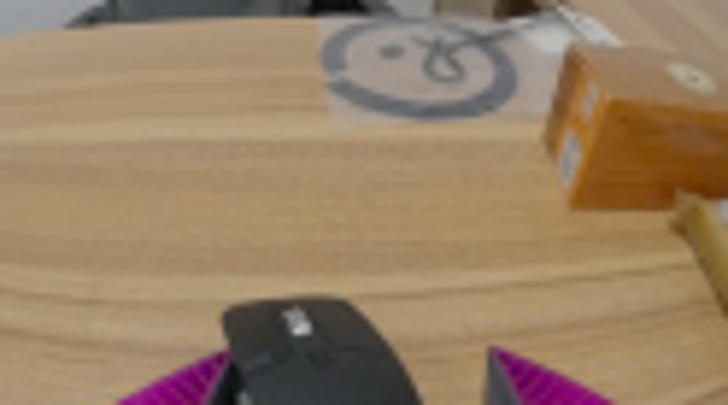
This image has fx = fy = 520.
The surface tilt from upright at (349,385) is 80 degrees.
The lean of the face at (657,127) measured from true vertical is 2 degrees.
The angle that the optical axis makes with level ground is 44 degrees.
